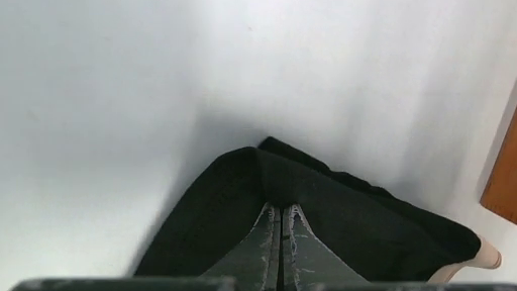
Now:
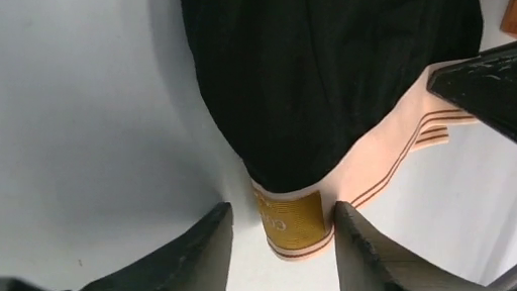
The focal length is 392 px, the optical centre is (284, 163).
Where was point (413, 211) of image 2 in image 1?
out of view
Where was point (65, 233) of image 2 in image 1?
out of view
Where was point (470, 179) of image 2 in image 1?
out of view
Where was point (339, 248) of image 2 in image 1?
on the gripper
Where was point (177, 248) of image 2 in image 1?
on the gripper
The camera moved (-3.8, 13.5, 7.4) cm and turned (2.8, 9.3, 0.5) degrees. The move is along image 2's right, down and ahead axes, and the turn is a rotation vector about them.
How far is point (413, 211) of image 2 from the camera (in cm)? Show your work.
Same point in image 1: out of view, so can't triangulate
Estimated depth ≈ 26.7 cm
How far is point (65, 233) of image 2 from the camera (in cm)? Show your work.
Same point in image 1: out of view, so can't triangulate
Estimated depth ≈ 11.1 cm
